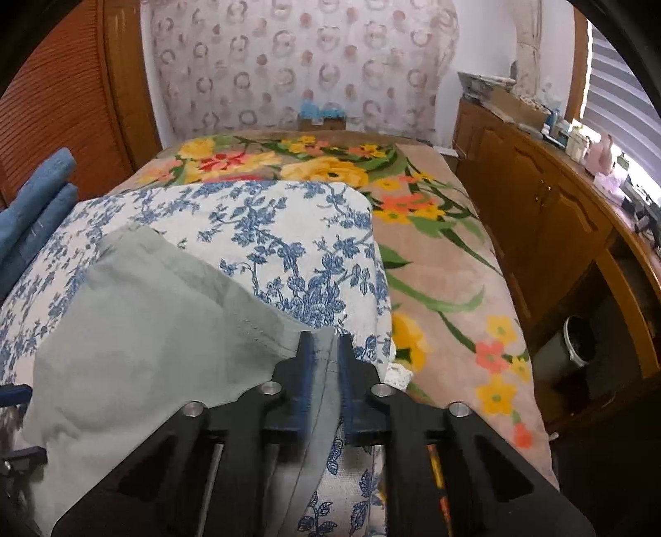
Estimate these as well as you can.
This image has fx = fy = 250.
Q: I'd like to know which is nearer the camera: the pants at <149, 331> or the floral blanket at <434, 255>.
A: pants
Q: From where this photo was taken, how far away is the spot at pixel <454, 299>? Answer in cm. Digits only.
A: 47.8
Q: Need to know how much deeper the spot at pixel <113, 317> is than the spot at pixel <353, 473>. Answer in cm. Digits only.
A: 3.7
